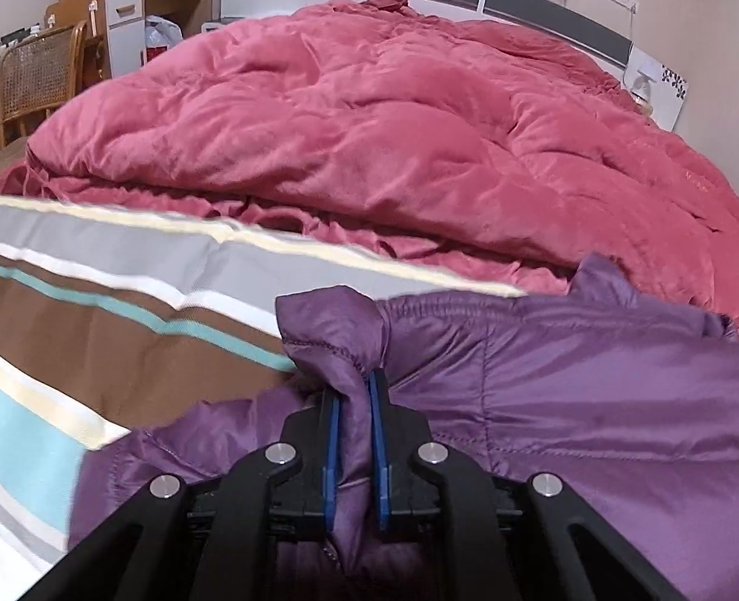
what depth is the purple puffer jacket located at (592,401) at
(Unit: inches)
4.8 in
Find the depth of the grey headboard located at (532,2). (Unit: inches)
52.9 in
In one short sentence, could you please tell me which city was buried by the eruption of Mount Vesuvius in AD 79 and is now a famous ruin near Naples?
Pompeii was buried by the eruption of Mount Vesuvius.
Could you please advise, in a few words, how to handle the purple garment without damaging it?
Gently, without snagging the fabric
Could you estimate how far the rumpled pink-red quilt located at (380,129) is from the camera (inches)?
13.4 in
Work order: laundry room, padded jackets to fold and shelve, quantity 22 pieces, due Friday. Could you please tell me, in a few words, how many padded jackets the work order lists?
22 pieces
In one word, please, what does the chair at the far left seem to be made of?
Rattan
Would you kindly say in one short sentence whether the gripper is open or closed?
The gripper is nearly closed, pinching a fold of purple fabric.
